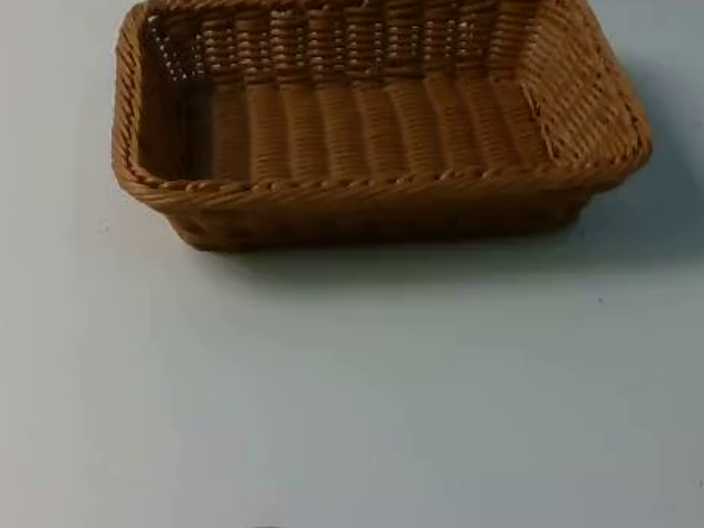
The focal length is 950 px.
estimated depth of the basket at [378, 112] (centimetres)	64.3
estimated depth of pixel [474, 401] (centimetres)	48.5
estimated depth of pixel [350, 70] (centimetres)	65.8
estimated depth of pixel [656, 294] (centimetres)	54.4
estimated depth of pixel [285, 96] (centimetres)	65.1
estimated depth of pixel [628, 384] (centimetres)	49.7
